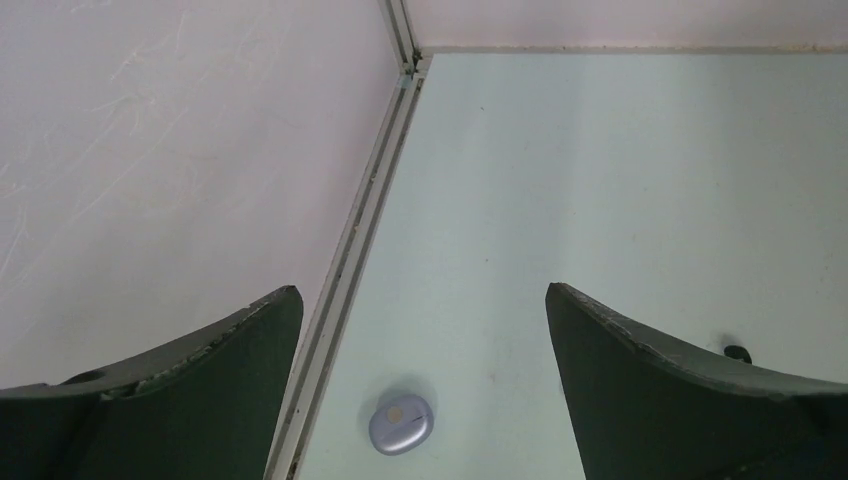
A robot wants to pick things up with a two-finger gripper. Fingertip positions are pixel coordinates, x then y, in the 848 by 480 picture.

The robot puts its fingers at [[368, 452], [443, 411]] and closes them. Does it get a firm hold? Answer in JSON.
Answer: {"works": true}

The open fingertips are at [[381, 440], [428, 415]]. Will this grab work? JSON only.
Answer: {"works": false, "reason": "too_narrow"}

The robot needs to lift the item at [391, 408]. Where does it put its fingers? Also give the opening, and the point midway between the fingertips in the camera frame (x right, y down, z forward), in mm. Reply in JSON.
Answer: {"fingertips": [[389, 393], [418, 459]], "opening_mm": 68, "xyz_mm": [-23, 180, 419]}

